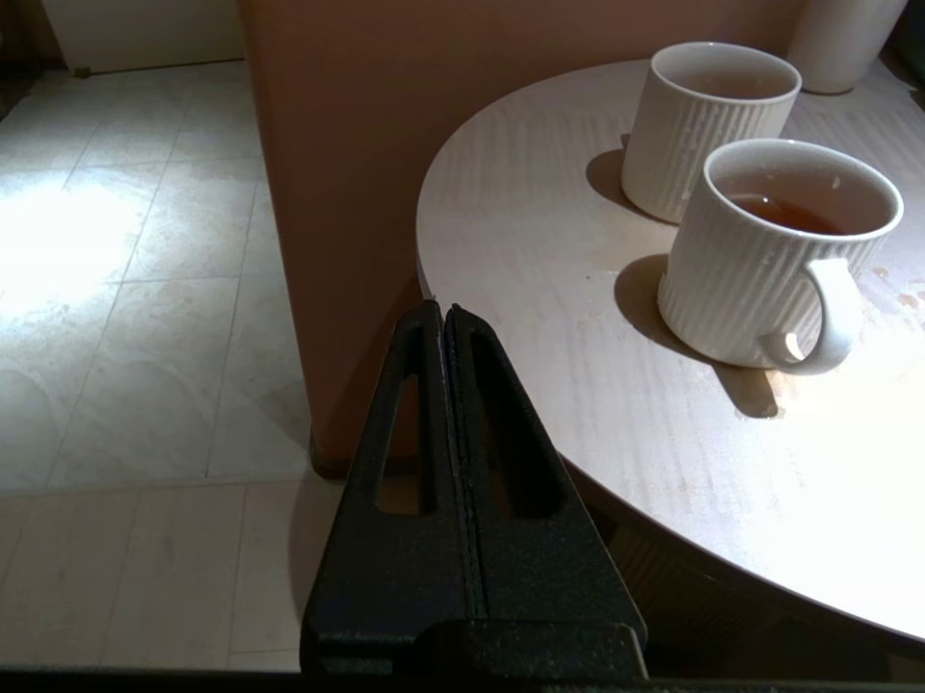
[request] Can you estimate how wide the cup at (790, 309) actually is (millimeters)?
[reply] 86 mm
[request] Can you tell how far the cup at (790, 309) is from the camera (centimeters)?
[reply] 31.0 cm
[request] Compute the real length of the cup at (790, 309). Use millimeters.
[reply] 126 mm
